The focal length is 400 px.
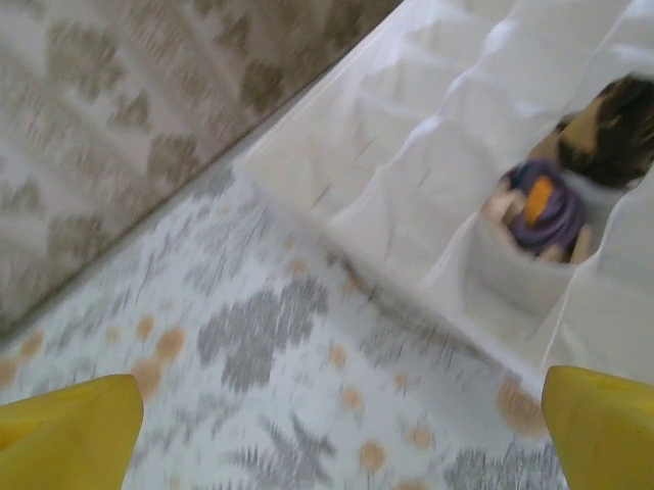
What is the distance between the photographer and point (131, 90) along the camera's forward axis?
0.40m

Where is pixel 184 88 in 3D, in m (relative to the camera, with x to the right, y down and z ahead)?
(-0.160, -0.173, 0.434)

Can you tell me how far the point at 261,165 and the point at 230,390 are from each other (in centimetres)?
19.3

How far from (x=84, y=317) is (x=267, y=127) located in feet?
1.00

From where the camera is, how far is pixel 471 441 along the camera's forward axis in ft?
0.90

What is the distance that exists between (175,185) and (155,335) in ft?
0.65

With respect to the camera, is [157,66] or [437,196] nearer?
[437,196]

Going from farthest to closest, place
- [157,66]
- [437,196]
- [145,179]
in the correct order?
[145,179] → [157,66] → [437,196]

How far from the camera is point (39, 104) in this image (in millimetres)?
358

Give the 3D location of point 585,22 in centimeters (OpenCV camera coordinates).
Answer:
(20.7, -18.1, 32.0)

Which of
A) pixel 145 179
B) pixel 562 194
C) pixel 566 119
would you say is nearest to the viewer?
pixel 562 194

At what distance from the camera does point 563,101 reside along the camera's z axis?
29.5 cm

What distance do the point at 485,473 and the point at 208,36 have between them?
46.7 centimetres

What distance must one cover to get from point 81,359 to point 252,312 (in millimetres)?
191

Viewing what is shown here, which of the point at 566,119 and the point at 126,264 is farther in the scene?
the point at 126,264

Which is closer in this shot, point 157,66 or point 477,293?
point 477,293

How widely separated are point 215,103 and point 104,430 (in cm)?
44.7

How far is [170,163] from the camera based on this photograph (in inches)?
18.77

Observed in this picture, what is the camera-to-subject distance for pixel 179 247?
1.434 feet

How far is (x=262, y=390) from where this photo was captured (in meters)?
0.33

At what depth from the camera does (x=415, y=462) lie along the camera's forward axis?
10.94 inches

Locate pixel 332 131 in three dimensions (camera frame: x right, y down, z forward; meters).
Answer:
(0.002, -0.104, 0.361)

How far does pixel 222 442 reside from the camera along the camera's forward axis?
1.054 feet
